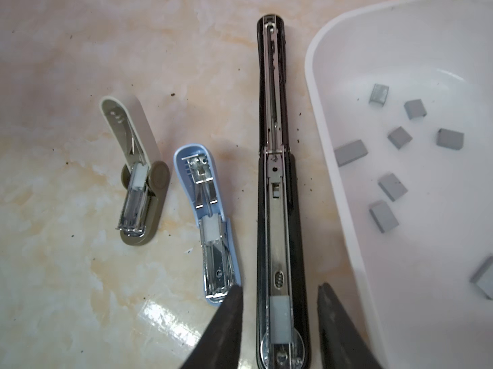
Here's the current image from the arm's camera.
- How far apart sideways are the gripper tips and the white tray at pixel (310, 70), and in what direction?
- To line the gripper up with the white tray at pixel (310, 70), it needs to move 0.023 m to the right.
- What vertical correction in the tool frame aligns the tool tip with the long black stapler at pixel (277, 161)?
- Looking through the wrist camera, the vertical separation between the gripper's forward line and the long black stapler at pixel (277, 161) is 0.014 m up.
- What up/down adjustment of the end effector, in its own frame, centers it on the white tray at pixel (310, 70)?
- The gripper-frame vertical offset from the gripper line to the white tray at pixel (310, 70) comes out to 0.074 m up.
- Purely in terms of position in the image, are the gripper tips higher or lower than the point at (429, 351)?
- In the image, the gripper tips appear higher than the point at (429, 351).
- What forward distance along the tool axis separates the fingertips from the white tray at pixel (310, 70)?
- The axial distance from the jaws to the white tray at pixel (310, 70) is 0.099 m.
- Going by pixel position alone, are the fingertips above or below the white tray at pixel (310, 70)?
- In the photo, the fingertips are below the white tray at pixel (310, 70).
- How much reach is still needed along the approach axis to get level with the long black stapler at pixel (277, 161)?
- To be level with the long black stapler at pixel (277, 161), the gripper must still advance 0.093 m.
